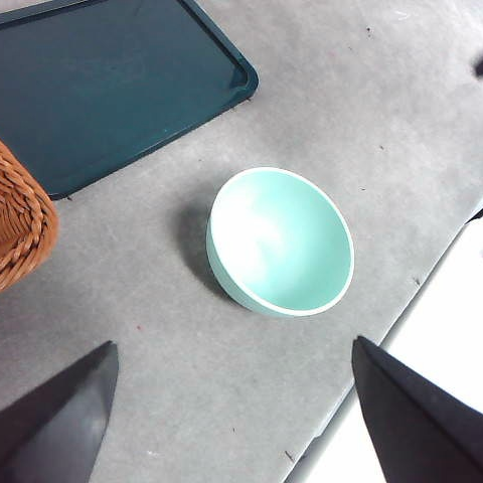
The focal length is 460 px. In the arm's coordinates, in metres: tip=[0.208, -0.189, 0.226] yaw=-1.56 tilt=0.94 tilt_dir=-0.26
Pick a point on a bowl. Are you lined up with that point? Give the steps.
Bowl: pixel (282, 243)
Going straight down, the gripper lands at: (127, 446)
Offset right in the picture ≈ 0.115 m
Offset up in the picture ≈ 0.169 m
Picture right, in the arm's axes = (cos(yaw), sin(yaw)) = (cos(-1.56), sin(-1.56)) = (0.011, -1.000)
Picture up, in the arm's axes = (-sin(yaw), cos(yaw)) = (1.000, 0.011)
Move = offset right * picture right + offset up * picture up = 0.115 * (0.011, -1.000) + 0.169 * (1.000, 0.011) = (0.170, -0.113) m
New position = tip + move = (0.208, -0.189) + (0.170, -0.113) = (0.378, -0.302) m
Distance to move = sqrt(0.170^2 + (-0.113)^2) = 0.204 m
Lined up (within 0.02 m)? 0.204 >= 0.02, so no
